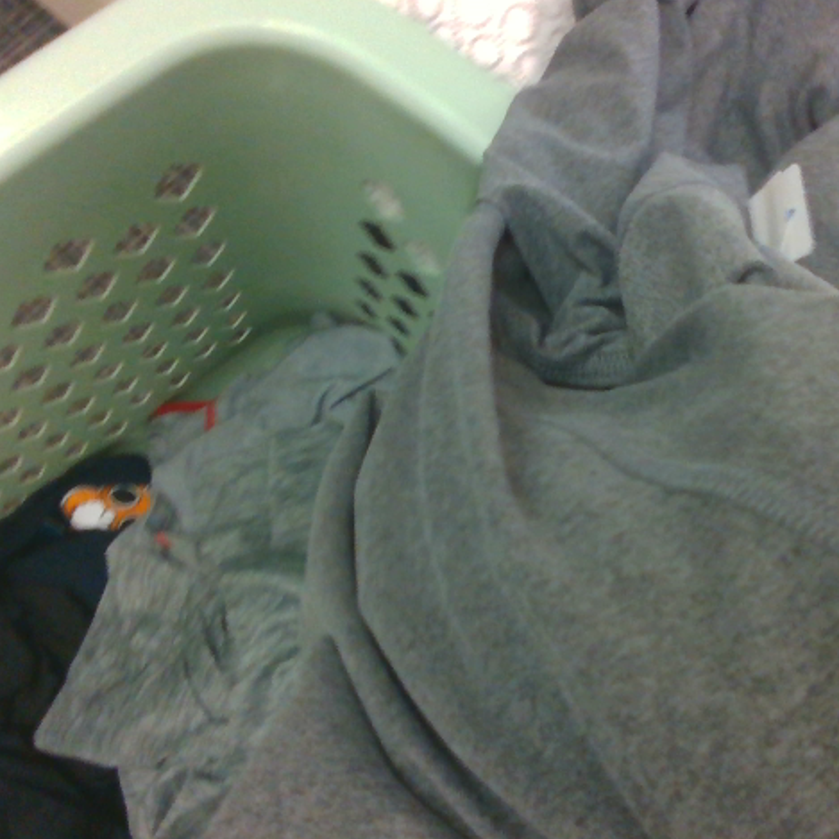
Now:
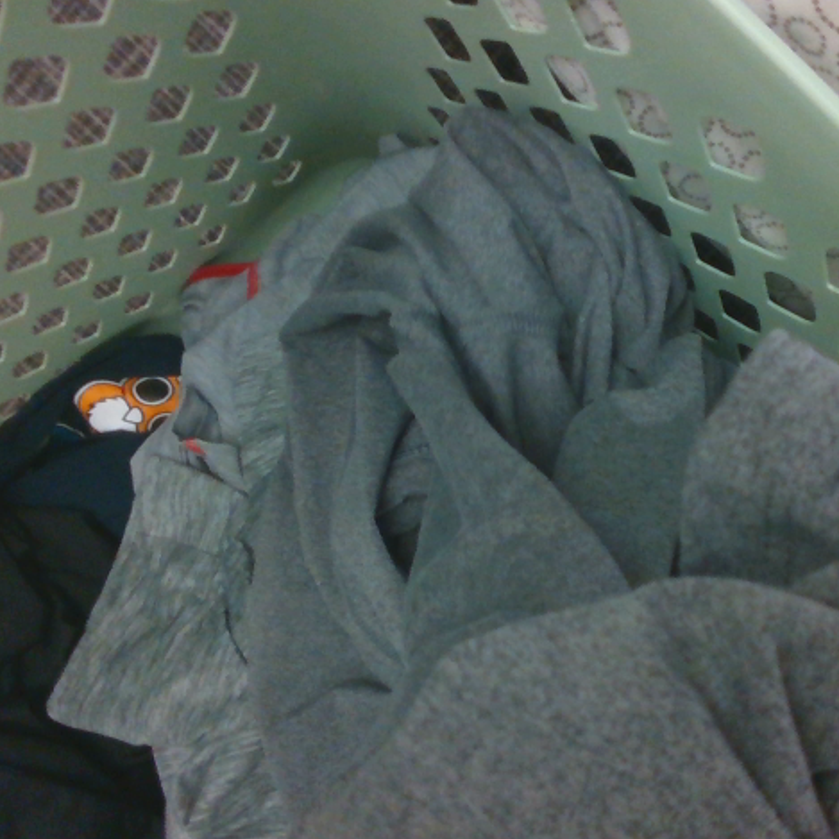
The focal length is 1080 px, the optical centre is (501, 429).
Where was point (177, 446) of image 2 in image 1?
[148, 538]
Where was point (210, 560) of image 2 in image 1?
[171, 627]
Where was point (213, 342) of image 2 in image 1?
[178, 461]
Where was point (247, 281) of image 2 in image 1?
[205, 416]
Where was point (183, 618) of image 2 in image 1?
[149, 670]
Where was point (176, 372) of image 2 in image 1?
[145, 483]
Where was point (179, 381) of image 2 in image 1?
[146, 491]
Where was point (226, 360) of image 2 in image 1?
[188, 475]
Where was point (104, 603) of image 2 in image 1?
[82, 659]
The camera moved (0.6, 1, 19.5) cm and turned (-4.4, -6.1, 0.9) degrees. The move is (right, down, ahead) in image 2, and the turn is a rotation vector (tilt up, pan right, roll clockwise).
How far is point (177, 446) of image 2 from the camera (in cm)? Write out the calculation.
Same point in image 1: (148, 538)
Lens distortion: small
Without the rotation = (148, 538) rotated by (4.4, 6.1, -0.9) degrees = (274, 457)
Disparity in x = 274 − 177 = 97 px
Pixels from centre = 274 − 501 = -227 px
Depth = (focal length × move right − pixels from centre × move ahead) / disparity = (1080 × 0.6 − (-227) × 19.5) / 97 = (648 − (-4426.5)) / 97 = 5074.5 / 97 = 52.3 cm
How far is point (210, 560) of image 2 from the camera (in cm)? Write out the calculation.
Same point in image 1: (171, 627)
Lens distortion: small
Without the rotation = (171, 627) rotated by (4.4, 6.1, -0.9) degrees = (298, 542)
Disparity in x = 298 − 210 = 88 px
Pixels from centre = 298 − 501 = -203 px
Depth = (focal length × move right − pixels from centre × move ahead) / disparity = (1080 × 0.6 − (-203) × 19.5) / 88 = (648 − (-3958.5)) / 88 = 4606.5 / 88 = 52.3 cm
